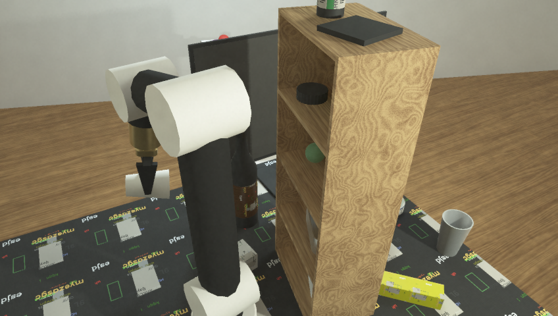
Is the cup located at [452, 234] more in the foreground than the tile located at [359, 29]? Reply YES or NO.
NO

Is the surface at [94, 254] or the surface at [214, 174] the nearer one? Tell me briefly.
The surface at [214, 174].

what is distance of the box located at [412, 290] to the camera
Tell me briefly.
Close to 909 mm.

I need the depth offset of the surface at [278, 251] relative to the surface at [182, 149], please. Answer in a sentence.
My estimate is 492 mm.

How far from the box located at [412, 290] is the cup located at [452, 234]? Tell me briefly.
approx 191 mm

